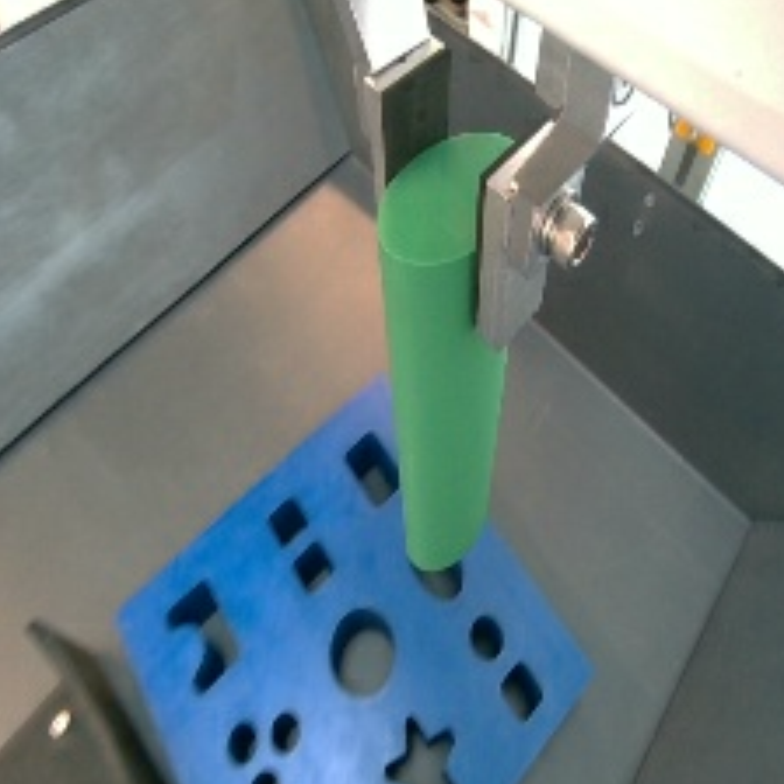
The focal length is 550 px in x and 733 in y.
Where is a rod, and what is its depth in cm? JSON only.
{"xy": [439, 379], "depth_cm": 15.7}
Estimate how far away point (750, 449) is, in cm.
43.1
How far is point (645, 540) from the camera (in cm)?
44.5
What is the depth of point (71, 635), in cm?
40.4
